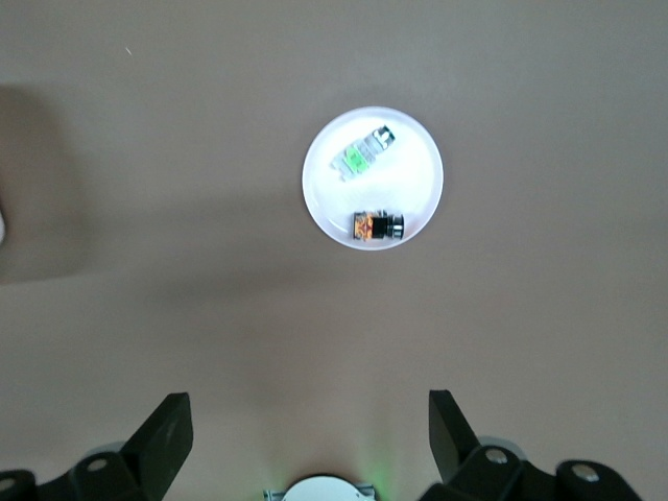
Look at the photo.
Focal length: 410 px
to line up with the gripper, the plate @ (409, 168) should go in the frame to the left.
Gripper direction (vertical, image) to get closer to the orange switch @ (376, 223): up.
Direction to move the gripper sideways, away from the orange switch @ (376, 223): left.
